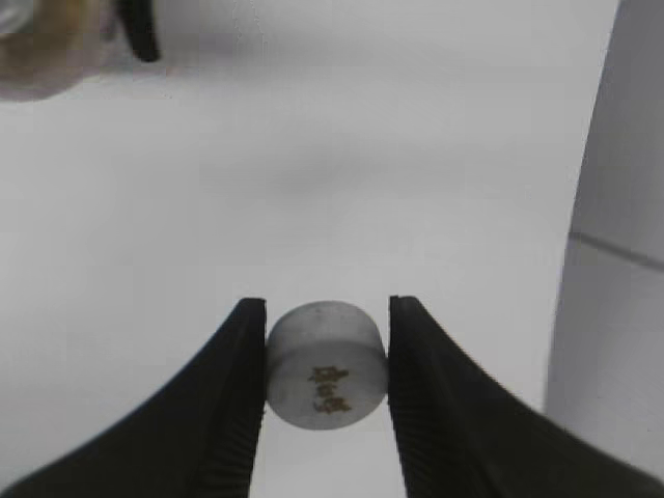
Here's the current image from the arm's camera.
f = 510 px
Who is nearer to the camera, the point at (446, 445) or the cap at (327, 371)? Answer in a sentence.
The point at (446, 445) sits closer.
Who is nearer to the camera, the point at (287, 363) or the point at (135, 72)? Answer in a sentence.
The point at (287, 363) sits closer.
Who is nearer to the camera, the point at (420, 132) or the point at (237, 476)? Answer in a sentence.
The point at (237, 476) sits closer.
